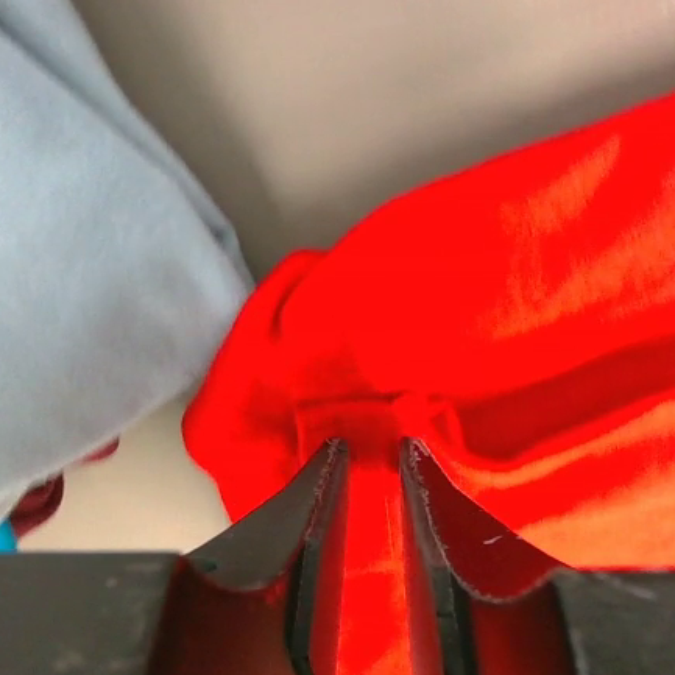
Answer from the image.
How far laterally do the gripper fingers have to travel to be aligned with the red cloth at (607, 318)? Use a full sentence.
For the fingers to line up with the red cloth at (607, 318), the hand should shift 51 millimeters to the right.
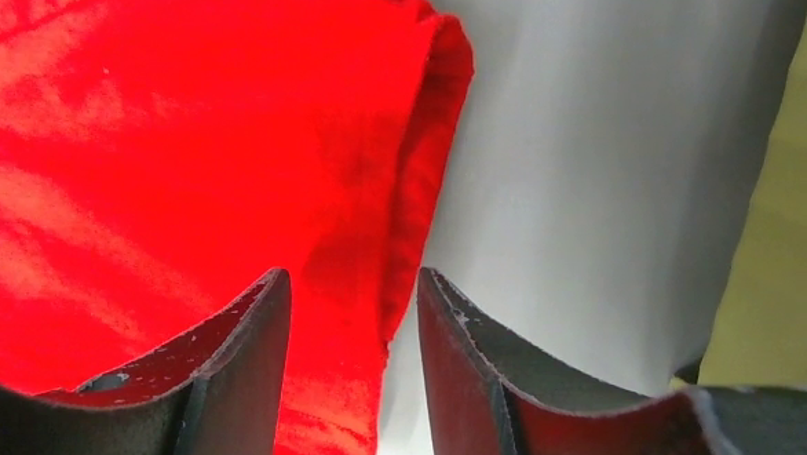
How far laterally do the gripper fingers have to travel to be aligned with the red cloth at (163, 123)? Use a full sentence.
For the fingers to line up with the red cloth at (163, 123), the hand should shift 50 millimeters to the left.
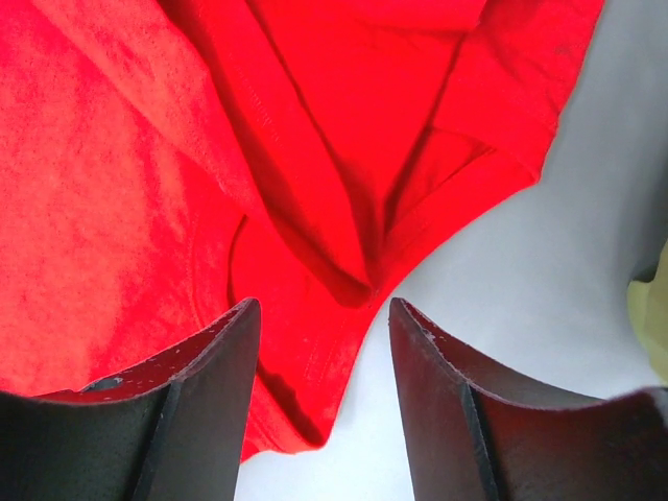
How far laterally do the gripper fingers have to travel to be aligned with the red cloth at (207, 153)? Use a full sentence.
For the fingers to line up with the red cloth at (207, 153), the hand should shift 48 millimeters to the left.
